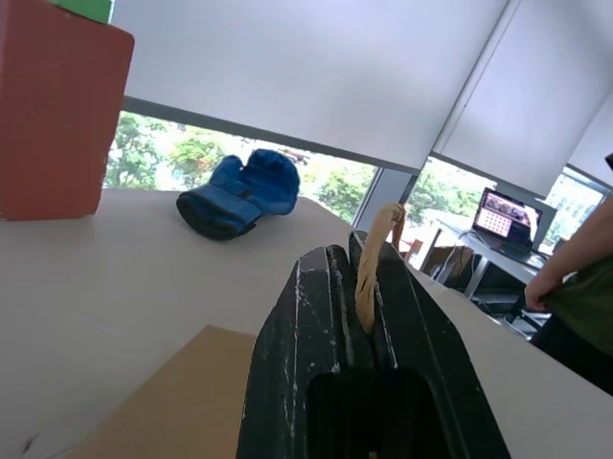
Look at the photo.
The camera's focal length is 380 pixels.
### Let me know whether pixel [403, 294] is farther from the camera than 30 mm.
Yes.

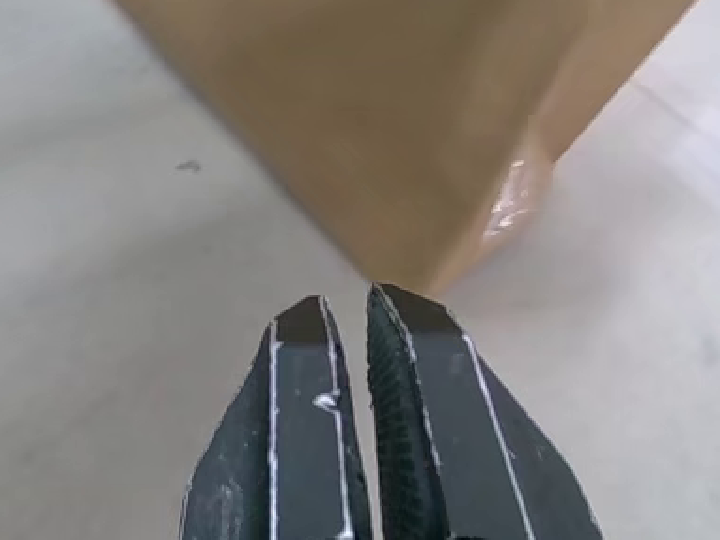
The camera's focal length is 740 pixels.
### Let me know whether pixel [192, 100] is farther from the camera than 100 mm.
Yes.

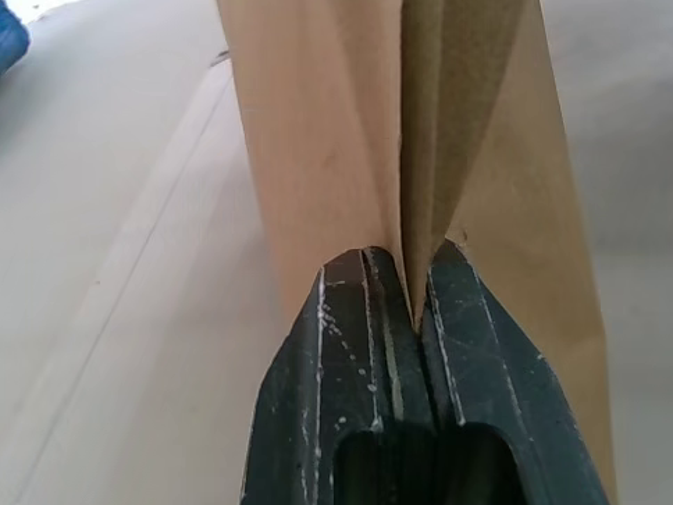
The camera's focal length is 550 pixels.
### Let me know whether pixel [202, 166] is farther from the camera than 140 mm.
Yes.

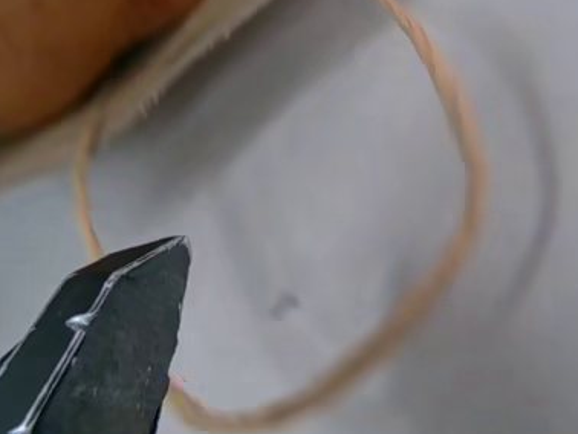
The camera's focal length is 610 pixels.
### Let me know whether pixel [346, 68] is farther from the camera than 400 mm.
No.

